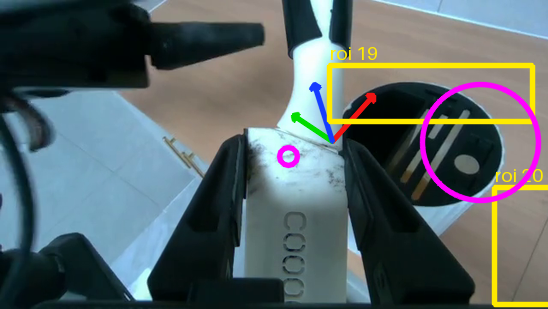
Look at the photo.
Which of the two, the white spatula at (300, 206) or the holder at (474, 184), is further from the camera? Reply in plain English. Farther: the holder
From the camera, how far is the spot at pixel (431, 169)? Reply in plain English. That's 250 millimeters.
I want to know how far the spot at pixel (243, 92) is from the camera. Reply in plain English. Around 655 millimeters.
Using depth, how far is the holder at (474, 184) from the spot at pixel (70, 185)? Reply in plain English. Straight line: 1190 millimeters.
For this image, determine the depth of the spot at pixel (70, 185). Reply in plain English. The spot at pixel (70, 185) sits about 1005 millimeters away.
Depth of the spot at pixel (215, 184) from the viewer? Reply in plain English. Roughly 100 millimeters from the viewpoint.
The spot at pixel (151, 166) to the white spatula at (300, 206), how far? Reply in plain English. Roughly 1239 millimeters in a straight line.
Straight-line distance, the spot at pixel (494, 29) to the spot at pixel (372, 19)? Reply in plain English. roughly 265 millimeters
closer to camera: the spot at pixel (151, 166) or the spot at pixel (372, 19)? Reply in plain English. Looks like the spot at pixel (372, 19).
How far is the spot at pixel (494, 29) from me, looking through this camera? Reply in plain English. Roughly 607 millimeters from the viewpoint.
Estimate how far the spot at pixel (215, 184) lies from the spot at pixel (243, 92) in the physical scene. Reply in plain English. About 577 millimeters, straight-line.
